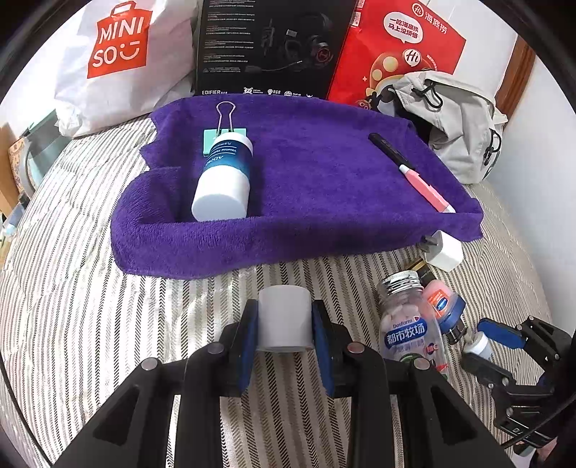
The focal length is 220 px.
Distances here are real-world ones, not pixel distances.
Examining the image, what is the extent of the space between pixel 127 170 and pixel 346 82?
32.6 cm

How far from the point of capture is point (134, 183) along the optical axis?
0.111 metres

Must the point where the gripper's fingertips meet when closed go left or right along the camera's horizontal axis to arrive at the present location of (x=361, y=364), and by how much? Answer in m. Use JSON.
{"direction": "right", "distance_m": 0.028}

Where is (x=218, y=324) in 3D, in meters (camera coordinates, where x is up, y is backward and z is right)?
(-0.043, -0.119, -0.038)

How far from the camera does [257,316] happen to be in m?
0.106

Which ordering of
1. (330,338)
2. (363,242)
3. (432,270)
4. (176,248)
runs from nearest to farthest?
(330,338) → (176,248) → (363,242) → (432,270)

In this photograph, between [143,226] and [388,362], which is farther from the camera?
[143,226]

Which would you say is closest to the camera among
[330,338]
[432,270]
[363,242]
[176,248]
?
[330,338]

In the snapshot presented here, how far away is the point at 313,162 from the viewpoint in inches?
8.17

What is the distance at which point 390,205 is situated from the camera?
0.639 ft

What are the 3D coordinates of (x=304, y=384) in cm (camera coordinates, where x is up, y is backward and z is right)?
(-7.5, -10.7, 1.1)

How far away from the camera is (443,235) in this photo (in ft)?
0.518

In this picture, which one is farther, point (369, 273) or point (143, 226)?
point (369, 273)

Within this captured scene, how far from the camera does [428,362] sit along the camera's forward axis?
0.062 m

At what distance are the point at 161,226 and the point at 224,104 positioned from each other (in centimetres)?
19.4

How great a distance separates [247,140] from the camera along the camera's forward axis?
161 millimetres

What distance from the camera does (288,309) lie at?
0.102m

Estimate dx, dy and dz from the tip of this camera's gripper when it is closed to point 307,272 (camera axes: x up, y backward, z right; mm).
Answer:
(20, -16, 16)

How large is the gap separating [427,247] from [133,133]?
0.365 m

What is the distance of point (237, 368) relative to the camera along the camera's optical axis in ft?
0.235

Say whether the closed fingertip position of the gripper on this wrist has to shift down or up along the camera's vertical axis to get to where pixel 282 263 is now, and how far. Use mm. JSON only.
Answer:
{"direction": "up", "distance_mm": 25}

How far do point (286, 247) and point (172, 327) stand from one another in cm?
8.3

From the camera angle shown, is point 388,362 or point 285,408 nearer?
point 388,362

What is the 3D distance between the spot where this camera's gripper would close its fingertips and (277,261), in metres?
0.029

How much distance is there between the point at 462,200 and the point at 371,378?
255mm

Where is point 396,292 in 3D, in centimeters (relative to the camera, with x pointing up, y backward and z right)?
(-2.6, -12.0, 6.8)

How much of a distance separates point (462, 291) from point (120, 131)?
1.493ft
